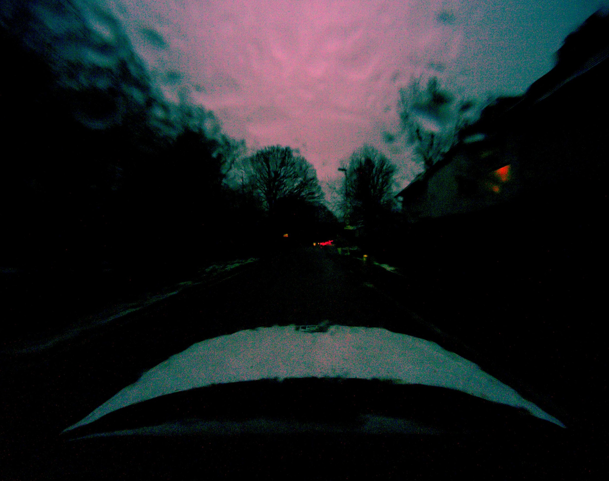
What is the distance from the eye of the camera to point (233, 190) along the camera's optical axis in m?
21.4

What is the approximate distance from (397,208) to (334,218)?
333 inches

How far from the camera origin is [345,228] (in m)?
20.1

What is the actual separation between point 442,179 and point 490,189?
248 cm

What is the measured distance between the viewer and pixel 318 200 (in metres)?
42.4

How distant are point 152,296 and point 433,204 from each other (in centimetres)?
1404

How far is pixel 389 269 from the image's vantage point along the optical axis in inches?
412

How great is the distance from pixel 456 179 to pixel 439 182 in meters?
1.07

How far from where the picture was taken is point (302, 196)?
122 feet

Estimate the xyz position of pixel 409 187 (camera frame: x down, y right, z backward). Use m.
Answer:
(-3.31, 6.58, -14.84)

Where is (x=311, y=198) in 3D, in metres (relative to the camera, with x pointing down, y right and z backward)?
(-6.45, 0.40, -36.45)

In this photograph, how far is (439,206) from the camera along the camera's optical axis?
43.6 feet

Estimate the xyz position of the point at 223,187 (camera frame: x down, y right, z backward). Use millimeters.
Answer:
(-3569, -6043, -16065)

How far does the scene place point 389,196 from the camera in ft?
77.3

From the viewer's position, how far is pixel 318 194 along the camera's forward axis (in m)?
40.9

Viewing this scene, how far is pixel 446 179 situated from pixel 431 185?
0.98 metres

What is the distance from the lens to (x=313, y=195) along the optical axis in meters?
36.4
